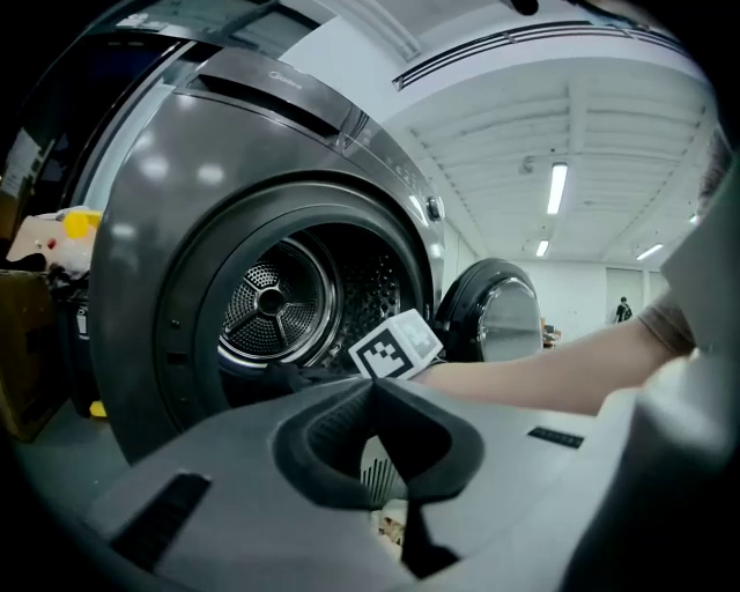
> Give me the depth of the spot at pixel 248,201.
about 0.13 meters
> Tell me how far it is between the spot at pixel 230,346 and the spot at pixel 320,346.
about 0.34 meters
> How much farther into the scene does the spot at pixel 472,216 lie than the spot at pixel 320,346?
about 2.61 meters
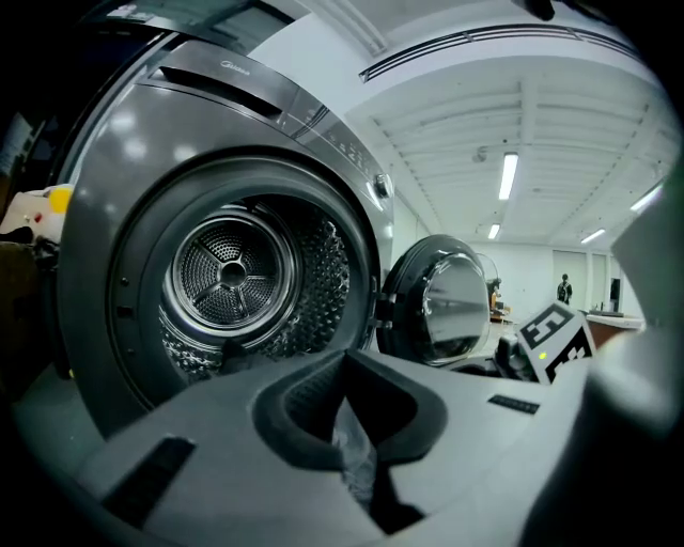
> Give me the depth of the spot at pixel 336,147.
about 0.24 meters
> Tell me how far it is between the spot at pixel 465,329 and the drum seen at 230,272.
about 0.81 meters
